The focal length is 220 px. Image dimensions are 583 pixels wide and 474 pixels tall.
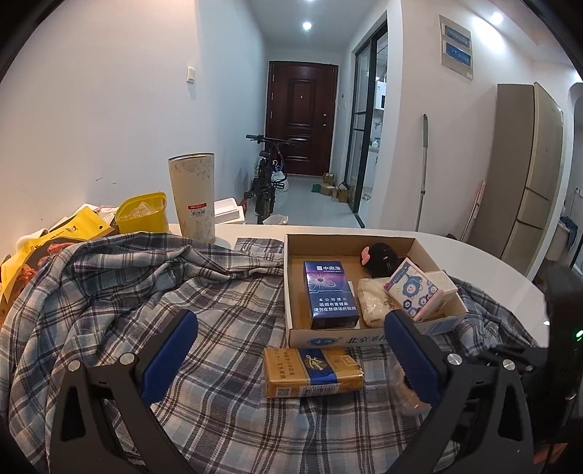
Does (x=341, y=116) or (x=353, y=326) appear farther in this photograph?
(x=341, y=116)

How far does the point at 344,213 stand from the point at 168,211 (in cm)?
205.9

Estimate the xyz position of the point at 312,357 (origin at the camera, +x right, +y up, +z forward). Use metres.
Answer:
(0.020, -0.107, 0.195)

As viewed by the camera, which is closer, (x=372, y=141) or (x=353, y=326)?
(x=353, y=326)

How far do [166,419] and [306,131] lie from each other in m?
4.144

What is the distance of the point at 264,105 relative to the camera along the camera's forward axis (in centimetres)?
324.5

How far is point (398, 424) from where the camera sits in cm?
14.4

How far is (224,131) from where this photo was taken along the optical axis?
163.2 cm

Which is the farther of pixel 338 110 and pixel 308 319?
pixel 338 110

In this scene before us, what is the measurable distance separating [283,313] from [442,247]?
44.0cm

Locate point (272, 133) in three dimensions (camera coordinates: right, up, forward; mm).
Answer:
(-338, 2013, 3650)

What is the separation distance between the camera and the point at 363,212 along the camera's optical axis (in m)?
2.559

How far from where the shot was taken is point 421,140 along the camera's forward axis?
1213mm

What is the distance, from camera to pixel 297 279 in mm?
323

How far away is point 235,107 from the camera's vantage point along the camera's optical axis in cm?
179.9

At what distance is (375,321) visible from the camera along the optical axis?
0.802 feet

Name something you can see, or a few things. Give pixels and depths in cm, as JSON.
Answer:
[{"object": "gold cigarette pack", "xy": [313, 372], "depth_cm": 17.1}]

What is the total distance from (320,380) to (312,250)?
0.232 metres
